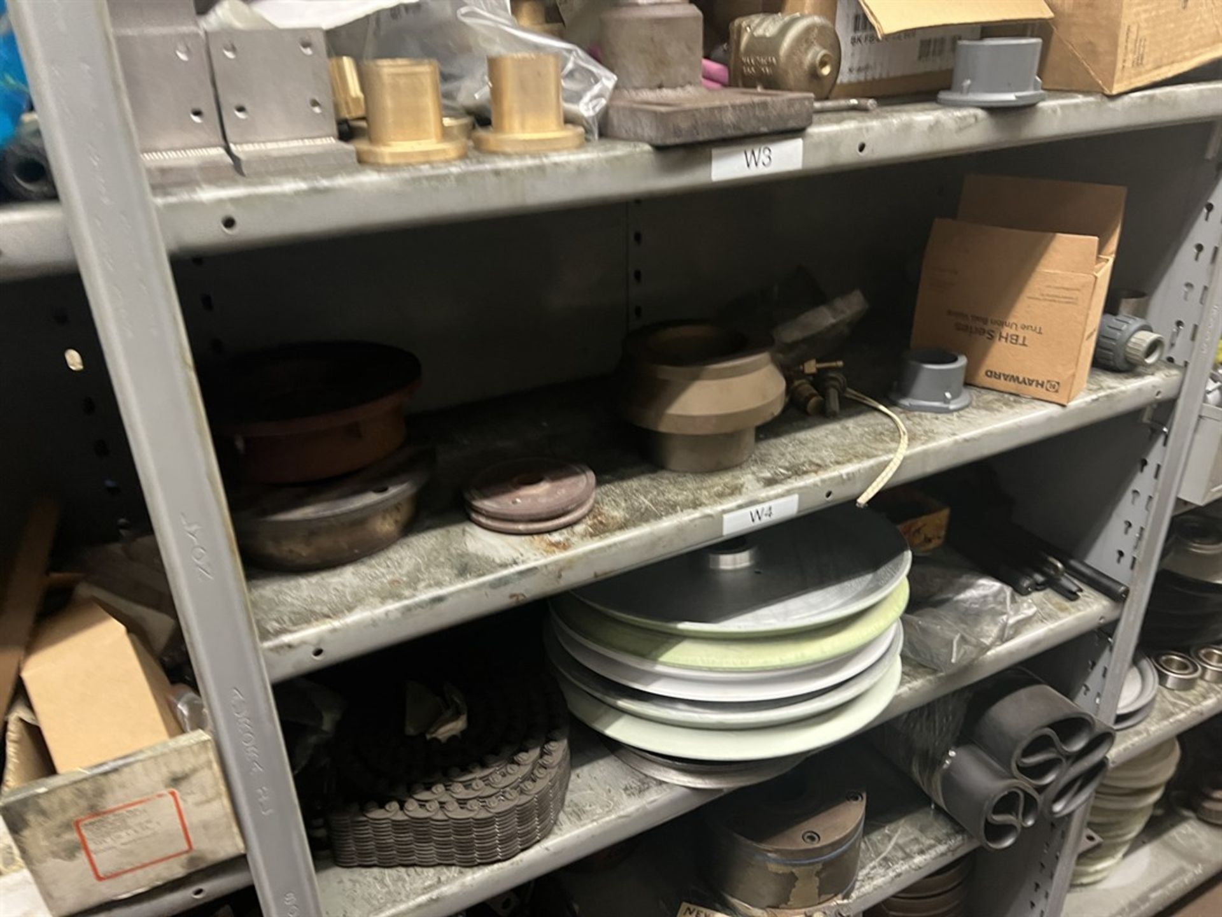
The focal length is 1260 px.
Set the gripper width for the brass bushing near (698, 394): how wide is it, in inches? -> 5.6 in
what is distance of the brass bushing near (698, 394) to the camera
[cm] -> 109.2 cm
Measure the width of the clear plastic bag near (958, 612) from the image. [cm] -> 15.1 cm
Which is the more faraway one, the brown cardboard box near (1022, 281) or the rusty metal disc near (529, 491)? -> The brown cardboard box
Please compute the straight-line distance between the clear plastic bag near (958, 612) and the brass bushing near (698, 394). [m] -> 0.509 m
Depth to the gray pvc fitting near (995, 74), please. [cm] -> 106.7 cm
